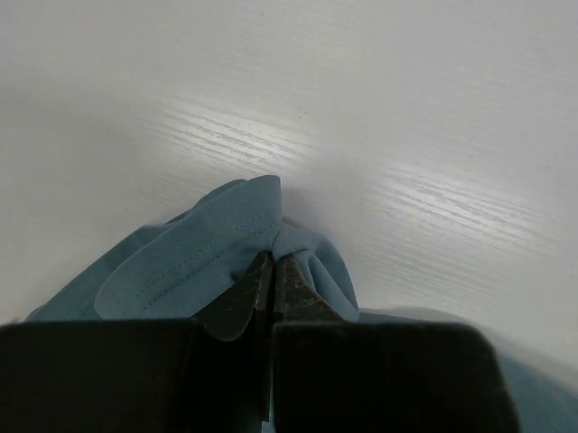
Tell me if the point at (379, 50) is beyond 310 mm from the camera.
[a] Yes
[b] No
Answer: [b] No
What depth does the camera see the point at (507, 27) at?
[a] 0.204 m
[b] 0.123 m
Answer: [a] 0.204 m
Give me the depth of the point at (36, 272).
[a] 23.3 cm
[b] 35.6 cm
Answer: [a] 23.3 cm
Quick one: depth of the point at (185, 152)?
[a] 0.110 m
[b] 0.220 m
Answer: [b] 0.220 m
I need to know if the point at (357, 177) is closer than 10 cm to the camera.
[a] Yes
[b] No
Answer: [b] No
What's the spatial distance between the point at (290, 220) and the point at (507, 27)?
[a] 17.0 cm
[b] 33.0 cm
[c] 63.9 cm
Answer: [a] 17.0 cm
